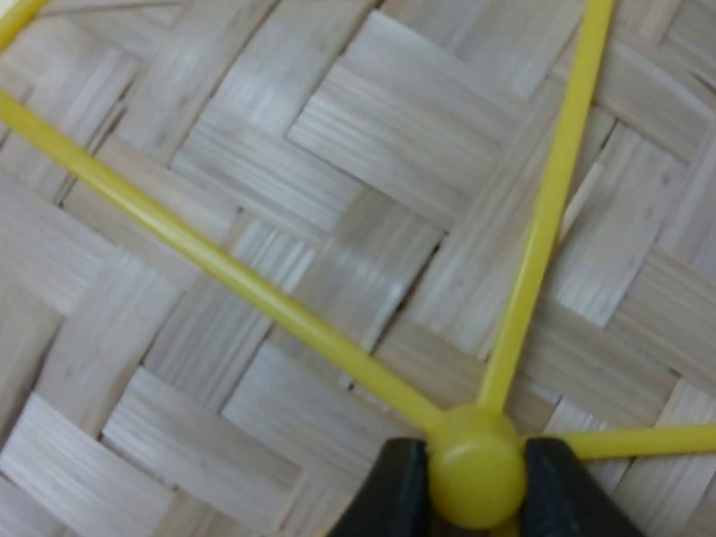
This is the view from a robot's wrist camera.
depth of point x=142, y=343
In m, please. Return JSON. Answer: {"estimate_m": 0.129}
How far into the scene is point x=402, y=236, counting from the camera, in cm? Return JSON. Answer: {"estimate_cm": 12.9}
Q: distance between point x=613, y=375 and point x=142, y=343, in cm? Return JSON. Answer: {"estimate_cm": 7.2}
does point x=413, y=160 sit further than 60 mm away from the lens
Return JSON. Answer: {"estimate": true}
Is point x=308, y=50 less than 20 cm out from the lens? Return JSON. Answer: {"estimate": true}
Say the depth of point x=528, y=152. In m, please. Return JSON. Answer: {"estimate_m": 0.129}
